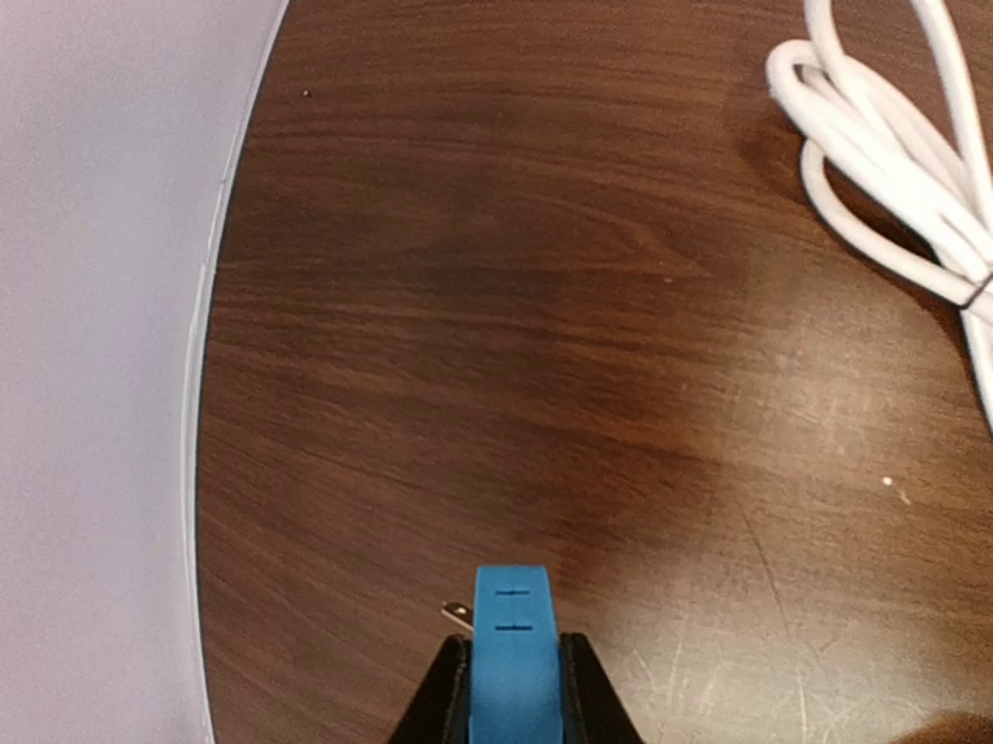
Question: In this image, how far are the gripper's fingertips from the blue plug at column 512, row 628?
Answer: About 6 millimetres

